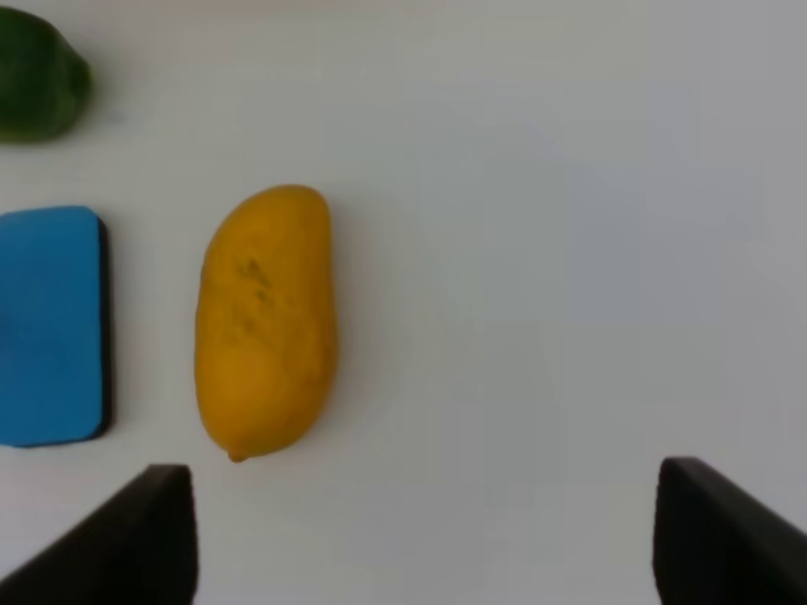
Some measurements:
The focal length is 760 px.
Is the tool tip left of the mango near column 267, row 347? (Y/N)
N

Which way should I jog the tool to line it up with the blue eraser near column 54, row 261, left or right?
left

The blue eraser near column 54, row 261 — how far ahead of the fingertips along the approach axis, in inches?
roughly 9.4 in

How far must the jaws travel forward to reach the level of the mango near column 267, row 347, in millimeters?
roughly 181 mm

